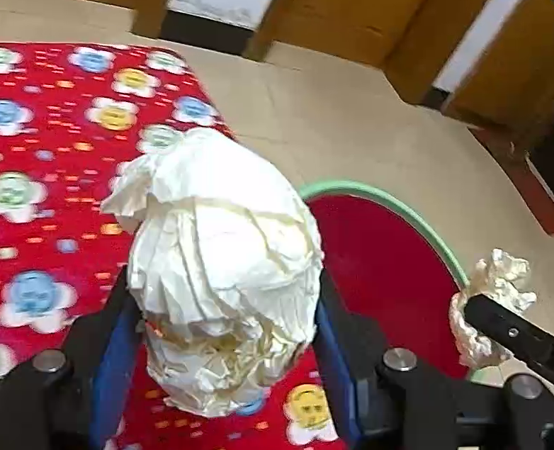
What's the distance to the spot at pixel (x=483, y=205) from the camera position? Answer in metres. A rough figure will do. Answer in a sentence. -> The z-distance from the camera to the spot at pixel (x=483, y=205) is 1.7 metres.
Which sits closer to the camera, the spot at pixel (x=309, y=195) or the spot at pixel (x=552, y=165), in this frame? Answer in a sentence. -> Between the spot at pixel (x=309, y=195) and the spot at pixel (x=552, y=165), the one more in the foreground is the spot at pixel (x=309, y=195).
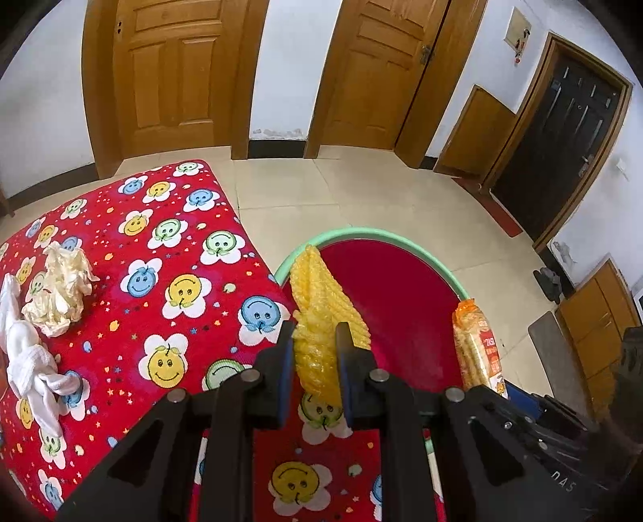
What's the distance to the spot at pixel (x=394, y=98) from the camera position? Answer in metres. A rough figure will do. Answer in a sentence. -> The z-distance from the camera to the spot at pixel (x=394, y=98) is 1.5 metres.
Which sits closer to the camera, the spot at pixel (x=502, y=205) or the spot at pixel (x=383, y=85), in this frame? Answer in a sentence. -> Between the spot at pixel (x=502, y=205) and the spot at pixel (x=383, y=85), the one more in the foreground is the spot at pixel (x=383, y=85).
